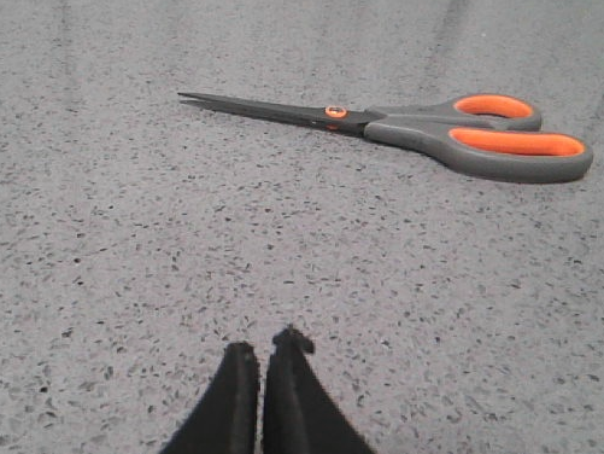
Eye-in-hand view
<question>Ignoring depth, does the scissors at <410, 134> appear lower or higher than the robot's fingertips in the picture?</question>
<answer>Higher.</answer>
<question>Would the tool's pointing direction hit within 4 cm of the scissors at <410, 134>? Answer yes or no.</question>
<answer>No.</answer>
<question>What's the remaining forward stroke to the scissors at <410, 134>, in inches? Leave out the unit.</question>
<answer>7.1</answer>
